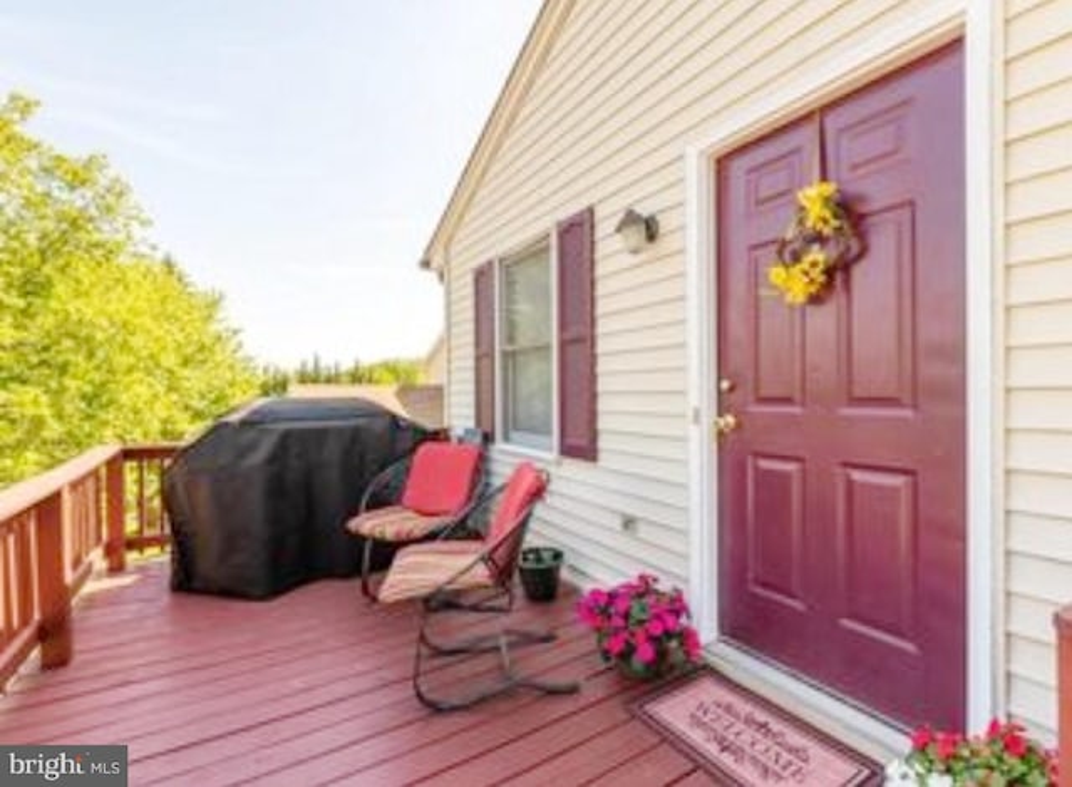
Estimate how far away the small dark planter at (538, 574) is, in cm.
347.1
